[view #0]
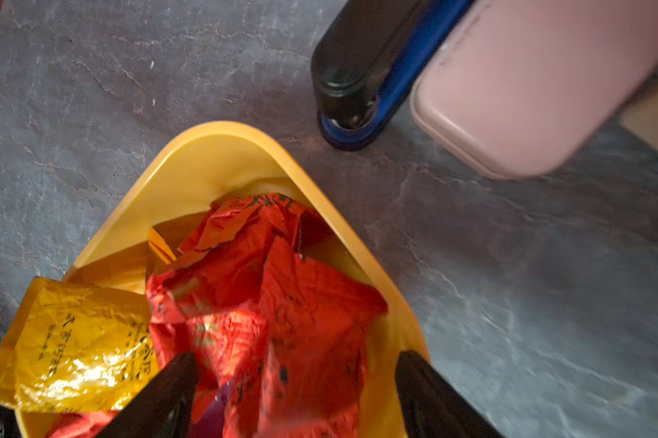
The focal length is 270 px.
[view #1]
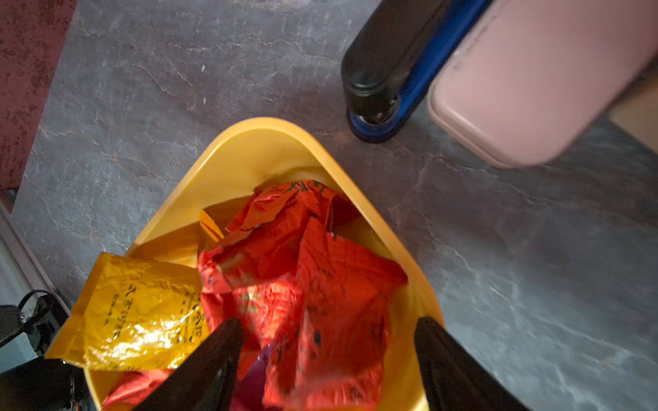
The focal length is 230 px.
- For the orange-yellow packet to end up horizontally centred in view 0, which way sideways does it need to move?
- right
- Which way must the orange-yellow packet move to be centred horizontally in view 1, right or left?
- right
